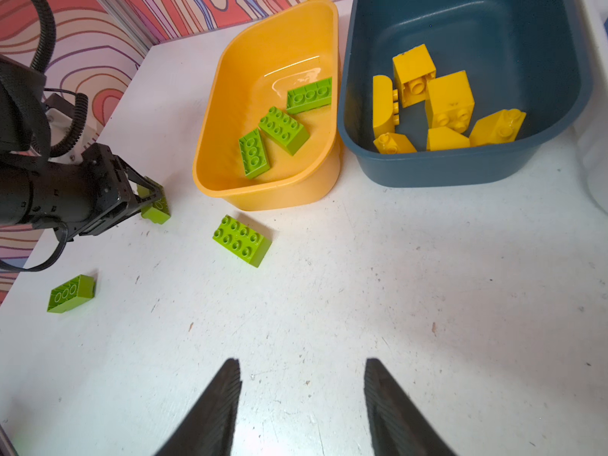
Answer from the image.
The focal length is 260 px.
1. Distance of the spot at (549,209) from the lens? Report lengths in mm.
Somewhere near 203mm.
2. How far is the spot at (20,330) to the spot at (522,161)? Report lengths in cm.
About 68.8cm, straight-line.
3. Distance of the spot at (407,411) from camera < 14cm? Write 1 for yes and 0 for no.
1
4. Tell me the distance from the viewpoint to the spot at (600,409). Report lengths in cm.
Roughly 15.9cm from the viewpoint.
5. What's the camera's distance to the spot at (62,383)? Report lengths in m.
The depth is 0.328m.
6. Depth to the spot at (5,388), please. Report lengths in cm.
It's 36.8cm away.
